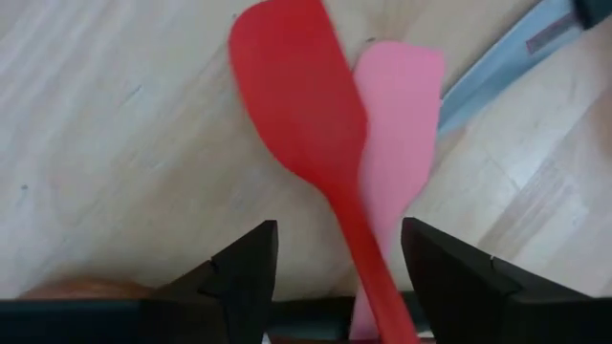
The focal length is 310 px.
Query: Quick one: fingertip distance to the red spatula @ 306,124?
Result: 3.8 cm
